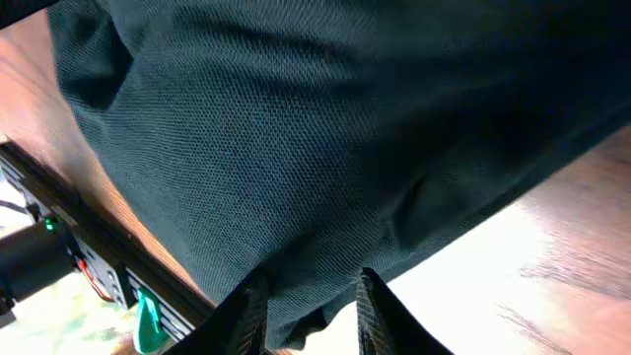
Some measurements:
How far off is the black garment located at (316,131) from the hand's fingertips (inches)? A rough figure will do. 2 inches
